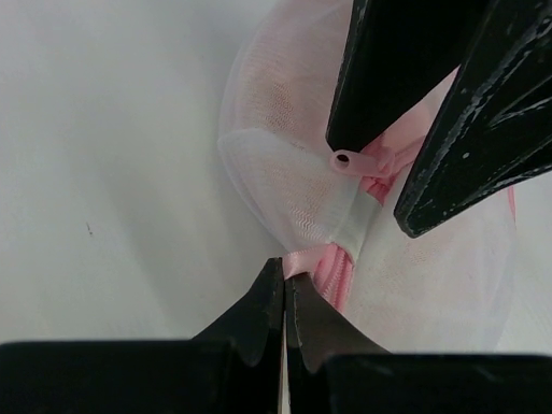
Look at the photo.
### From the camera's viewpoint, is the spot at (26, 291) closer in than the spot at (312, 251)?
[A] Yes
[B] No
[B] No

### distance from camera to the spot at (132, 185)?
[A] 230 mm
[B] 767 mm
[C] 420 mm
[A] 230 mm

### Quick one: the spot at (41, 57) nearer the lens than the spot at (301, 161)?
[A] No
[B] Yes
[A] No

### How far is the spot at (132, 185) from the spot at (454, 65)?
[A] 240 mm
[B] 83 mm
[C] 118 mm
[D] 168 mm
[D] 168 mm

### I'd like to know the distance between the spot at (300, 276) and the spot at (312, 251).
14 mm

